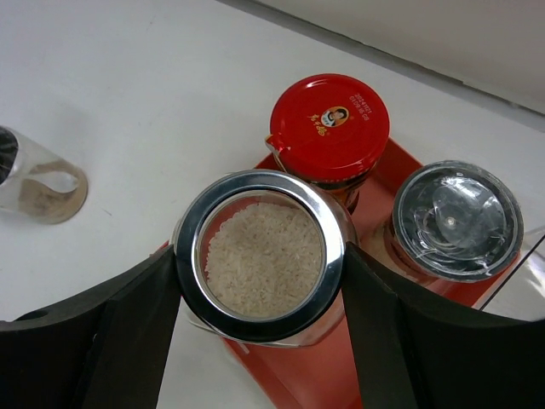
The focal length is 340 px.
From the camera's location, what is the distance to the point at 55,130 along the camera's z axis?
360 mm

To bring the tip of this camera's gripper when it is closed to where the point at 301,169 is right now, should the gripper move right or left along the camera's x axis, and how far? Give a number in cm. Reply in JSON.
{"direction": "right", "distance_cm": 1.9}

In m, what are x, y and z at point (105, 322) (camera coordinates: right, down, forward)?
(-0.041, 0.028, 0.081)

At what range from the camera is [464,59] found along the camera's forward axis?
1.078ft

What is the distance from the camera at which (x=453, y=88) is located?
13.68 inches

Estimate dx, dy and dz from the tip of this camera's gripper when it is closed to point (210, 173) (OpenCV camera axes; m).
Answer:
(-0.057, -0.052, 0.182)

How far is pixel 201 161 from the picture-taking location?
336mm

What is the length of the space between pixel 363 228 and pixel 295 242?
0.587ft

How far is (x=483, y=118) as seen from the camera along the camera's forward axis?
0.33m

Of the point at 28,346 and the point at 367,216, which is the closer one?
the point at 28,346

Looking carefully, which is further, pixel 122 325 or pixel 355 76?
pixel 355 76

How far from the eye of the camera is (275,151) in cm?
18.2

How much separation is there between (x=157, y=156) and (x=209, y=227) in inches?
9.09

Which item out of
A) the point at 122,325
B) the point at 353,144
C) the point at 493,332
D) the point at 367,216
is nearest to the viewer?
the point at 493,332

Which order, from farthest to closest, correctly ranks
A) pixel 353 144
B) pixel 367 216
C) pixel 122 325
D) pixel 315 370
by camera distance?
pixel 367 216, pixel 315 370, pixel 353 144, pixel 122 325

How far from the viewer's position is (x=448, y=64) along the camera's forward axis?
0.34m

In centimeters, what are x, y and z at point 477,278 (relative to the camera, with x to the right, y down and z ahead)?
(9.7, 3.4, 15.9)

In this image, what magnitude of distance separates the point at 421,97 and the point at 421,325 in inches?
12.84

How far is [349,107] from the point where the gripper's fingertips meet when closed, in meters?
0.09

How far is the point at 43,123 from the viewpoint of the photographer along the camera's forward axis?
36.4 centimetres

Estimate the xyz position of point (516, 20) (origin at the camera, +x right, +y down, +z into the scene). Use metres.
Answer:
(0.201, -0.154, 0.276)

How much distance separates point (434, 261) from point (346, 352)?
0.473 ft

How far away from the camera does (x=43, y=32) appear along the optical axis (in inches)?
15.90

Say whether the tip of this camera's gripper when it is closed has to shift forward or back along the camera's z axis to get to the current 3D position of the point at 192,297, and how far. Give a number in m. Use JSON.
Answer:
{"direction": "back", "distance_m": 0.023}

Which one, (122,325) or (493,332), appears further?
(122,325)

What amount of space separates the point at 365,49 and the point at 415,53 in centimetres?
5.2

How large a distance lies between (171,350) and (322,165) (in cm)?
21.3
